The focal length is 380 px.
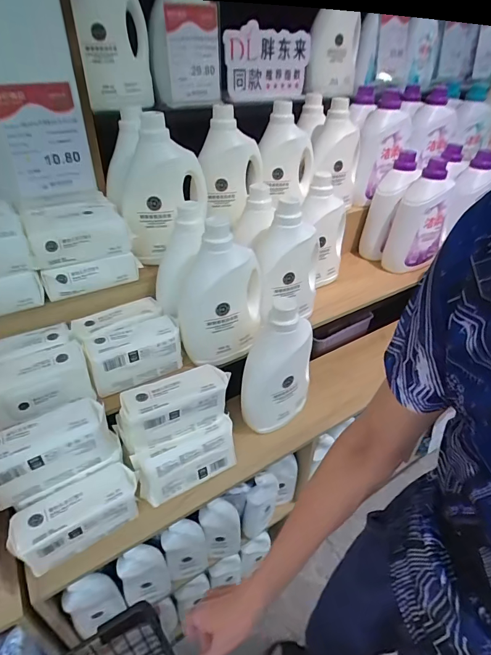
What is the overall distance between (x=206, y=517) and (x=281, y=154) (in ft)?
3.131

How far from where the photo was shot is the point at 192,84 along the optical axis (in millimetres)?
1118

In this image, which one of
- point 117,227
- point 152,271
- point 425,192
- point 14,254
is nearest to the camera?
point 14,254

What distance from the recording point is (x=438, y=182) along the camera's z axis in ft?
3.798

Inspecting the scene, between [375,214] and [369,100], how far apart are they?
1.342ft

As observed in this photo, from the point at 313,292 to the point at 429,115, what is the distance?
3.071ft

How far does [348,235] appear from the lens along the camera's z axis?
134.0cm

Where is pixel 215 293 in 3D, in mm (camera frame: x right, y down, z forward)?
(-59, -67, 740)

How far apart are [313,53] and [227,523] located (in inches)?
59.25

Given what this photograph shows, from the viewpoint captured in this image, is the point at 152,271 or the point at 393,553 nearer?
the point at 393,553

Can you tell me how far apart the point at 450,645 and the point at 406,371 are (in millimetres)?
281

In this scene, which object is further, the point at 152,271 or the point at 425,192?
the point at 425,192

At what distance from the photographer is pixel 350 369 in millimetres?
1081

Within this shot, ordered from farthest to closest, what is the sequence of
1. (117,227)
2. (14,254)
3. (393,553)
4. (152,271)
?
(152,271) > (117,227) > (14,254) > (393,553)

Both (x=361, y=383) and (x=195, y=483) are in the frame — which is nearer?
(x=195, y=483)

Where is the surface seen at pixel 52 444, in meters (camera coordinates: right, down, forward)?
(-0.304, 0.184, 0.595)

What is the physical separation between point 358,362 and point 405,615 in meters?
0.709

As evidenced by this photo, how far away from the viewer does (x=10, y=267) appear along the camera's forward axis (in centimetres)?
68.9

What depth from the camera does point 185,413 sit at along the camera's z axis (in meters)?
0.692

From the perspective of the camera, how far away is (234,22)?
1.186m

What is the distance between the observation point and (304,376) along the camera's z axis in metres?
0.835

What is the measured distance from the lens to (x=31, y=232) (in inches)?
27.68

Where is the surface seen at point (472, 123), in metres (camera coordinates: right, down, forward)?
(0.898, -0.810, 1.497)
